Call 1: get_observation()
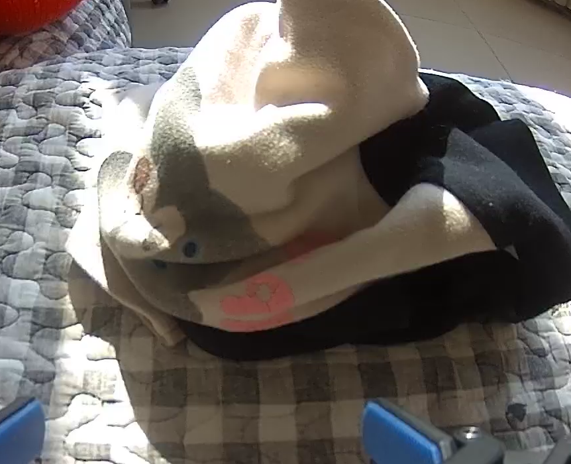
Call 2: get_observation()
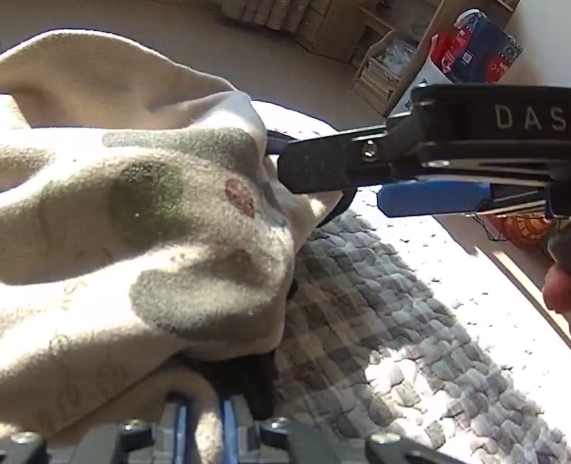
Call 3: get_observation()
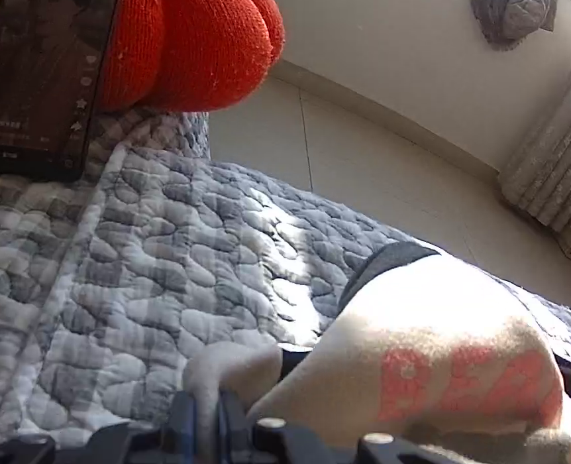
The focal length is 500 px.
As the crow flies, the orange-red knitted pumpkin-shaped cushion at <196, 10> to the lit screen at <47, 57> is 117 mm.
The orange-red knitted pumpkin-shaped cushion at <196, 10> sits 322 mm from the camera.
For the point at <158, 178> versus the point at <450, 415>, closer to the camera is the point at <450, 415>.
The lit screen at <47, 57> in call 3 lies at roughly 248 mm from the camera.
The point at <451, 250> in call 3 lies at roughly 1484 mm from the camera.
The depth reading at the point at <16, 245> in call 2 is 136 mm.
